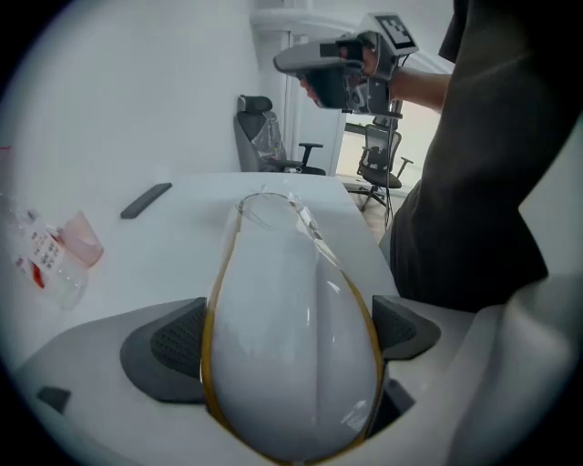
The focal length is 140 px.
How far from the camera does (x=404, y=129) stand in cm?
180.3

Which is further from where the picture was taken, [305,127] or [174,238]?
[305,127]

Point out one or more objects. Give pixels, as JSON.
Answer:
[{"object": "slipper", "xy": [287, 338]}]

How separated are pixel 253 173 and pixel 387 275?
0.42m

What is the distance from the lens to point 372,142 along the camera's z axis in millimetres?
1497

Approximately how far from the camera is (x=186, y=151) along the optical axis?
1.475 ft

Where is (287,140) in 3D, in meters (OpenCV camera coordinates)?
(-0.066, -1.166, 1.531)

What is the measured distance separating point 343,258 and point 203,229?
0.24 m

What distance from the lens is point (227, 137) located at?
0.79m

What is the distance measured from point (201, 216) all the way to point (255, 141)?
3.304 feet

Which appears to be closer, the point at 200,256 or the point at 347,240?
the point at 200,256

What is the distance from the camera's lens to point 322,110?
1379 millimetres

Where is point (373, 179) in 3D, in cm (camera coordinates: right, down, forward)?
(92.5, -61.4, 137.8)

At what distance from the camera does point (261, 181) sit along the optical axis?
1.163ft

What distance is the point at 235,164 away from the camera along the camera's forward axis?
3.308 ft

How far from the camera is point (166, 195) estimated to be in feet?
0.99

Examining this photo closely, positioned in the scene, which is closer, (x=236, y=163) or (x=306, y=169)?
(x=236, y=163)

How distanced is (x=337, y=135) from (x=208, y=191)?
2.00 meters
